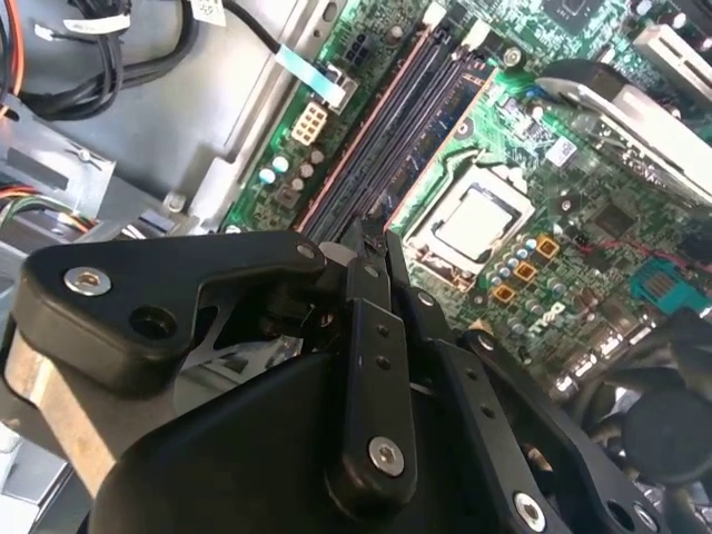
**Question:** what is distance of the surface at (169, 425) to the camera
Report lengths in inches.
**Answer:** roughly 2.4 inches

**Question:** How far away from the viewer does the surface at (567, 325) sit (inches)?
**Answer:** roughly 11.3 inches

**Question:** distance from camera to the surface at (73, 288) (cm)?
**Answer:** roughly 6.7 centimetres

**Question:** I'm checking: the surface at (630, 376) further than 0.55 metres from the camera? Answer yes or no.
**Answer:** no

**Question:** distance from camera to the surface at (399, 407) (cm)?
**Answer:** roughly 7.4 centimetres

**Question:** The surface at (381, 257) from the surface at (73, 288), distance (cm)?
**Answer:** roughly 9.2 centimetres

